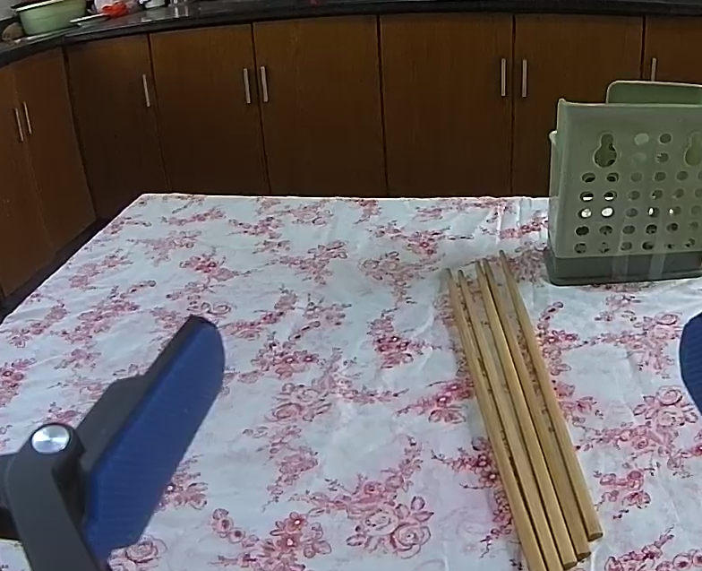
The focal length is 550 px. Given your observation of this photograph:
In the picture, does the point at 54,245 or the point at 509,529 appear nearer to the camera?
the point at 509,529

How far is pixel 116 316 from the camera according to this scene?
1.310 ft

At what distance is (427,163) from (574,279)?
47.79 inches

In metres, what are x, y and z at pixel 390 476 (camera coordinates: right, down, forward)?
(0.016, 0.096, 0.265)

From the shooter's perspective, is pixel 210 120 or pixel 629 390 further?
pixel 210 120

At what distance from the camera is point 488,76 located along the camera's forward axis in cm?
137.1

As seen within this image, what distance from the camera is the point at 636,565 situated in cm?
19.6

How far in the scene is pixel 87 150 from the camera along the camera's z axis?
178.2 cm

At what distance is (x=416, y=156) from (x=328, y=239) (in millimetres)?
1128

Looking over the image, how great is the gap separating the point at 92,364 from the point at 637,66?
146.7cm

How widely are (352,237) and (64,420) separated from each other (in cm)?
28.5

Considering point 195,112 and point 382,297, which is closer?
point 382,297

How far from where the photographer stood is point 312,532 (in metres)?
0.24

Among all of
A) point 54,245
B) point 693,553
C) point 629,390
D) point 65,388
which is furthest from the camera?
point 54,245

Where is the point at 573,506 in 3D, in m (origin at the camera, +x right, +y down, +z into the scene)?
(0.096, 0.107, 0.228)

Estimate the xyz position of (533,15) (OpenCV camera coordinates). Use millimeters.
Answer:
(466, -698, 1255)

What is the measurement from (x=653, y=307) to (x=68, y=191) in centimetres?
188.0

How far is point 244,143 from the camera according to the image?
1627 mm

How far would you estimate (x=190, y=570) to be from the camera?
22.3cm

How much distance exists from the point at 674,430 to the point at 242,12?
1526 mm

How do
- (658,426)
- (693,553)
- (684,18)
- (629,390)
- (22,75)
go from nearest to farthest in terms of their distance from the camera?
(693,553), (658,426), (629,390), (684,18), (22,75)

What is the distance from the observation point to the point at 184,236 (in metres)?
0.51

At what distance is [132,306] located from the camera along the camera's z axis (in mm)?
409
